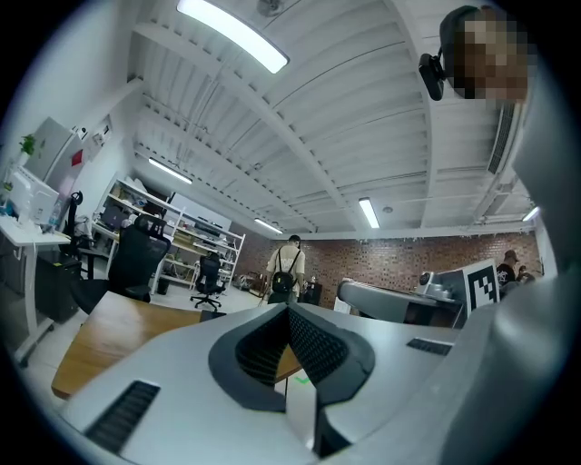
Say the depth of the surface at (249, 300).
a. 7 ft b. 13 ft c. 4 ft
=> b
Distance of the surface at (268, 213) from the lens?
a. 7 ft b. 15 ft
=> b
Depth to the surface at (313, 236), please.
a. 4 ft b. 8 ft c. 15 ft d. 2 ft
=> c
Can you tell me which is farther away, the surface at (173, 251) or the surface at (406, 259)?
a. the surface at (406, 259) b. the surface at (173, 251)
=> b
